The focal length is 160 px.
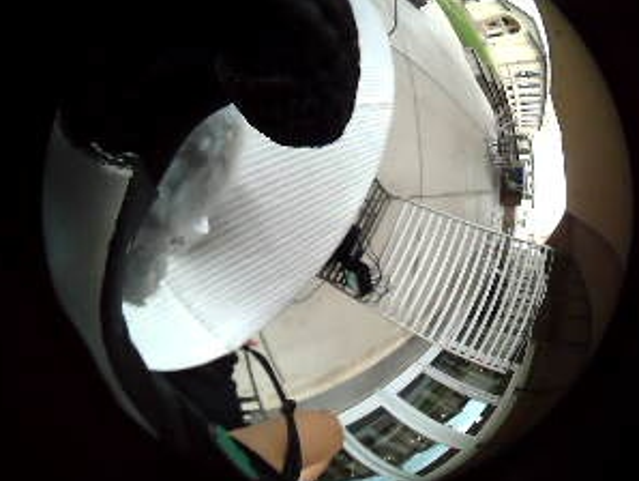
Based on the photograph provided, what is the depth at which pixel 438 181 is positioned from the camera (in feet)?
4.830

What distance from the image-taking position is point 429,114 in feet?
3.921

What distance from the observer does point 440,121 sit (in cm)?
128.9

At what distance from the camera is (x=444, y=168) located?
1.486 metres

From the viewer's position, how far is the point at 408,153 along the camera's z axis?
1.192 metres

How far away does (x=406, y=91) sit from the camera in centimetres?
100.9

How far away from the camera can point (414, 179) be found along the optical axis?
1.296 m
